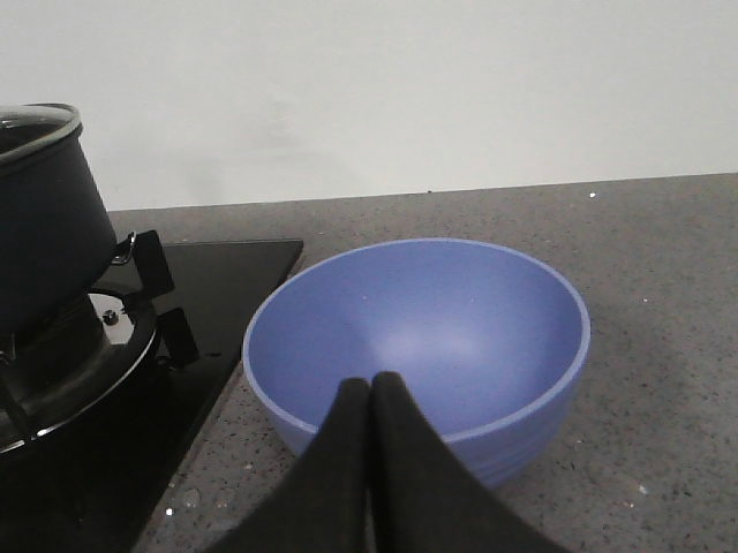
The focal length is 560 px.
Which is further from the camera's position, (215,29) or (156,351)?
(215,29)

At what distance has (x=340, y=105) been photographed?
1.787ft

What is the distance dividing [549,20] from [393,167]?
0.623ft

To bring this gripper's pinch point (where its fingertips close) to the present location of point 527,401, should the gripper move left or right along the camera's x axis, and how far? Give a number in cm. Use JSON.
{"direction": "right", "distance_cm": 7.2}

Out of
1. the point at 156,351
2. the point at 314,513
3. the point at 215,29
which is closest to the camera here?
the point at 314,513

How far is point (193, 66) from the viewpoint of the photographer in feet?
1.784

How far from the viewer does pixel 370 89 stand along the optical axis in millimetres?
534

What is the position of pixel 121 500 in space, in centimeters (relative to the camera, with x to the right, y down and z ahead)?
(-11.9, 11.1, 26.9)

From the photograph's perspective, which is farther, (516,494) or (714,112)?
(714,112)

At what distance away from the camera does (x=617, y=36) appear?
482 mm

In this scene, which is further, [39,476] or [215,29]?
[215,29]

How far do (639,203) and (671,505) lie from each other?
0.999 ft

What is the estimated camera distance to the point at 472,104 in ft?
1.730

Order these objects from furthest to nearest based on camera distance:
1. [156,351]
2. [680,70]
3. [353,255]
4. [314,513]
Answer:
[680,70], [156,351], [353,255], [314,513]

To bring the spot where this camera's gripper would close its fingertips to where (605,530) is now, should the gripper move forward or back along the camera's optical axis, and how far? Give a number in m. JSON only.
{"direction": "forward", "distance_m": 0.113}

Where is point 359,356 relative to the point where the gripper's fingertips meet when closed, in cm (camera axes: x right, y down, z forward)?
(-0.9, 1.9, 19.1)

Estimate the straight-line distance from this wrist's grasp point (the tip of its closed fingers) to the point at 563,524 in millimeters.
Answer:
159

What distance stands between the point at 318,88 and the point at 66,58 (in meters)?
0.252

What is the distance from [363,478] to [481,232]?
407 millimetres

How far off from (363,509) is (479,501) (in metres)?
0.014

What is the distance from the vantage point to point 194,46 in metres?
0.535

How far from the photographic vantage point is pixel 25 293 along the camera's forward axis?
0.955ft

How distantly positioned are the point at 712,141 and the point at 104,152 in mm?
598

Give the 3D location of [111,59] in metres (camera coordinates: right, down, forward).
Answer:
(-0.254, -0.199, 0.552)

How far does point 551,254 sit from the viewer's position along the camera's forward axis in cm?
43.0

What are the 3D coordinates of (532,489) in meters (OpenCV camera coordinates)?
(0.070, 0.099, 0.251)

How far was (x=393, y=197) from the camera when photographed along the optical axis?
55.7 centimetres
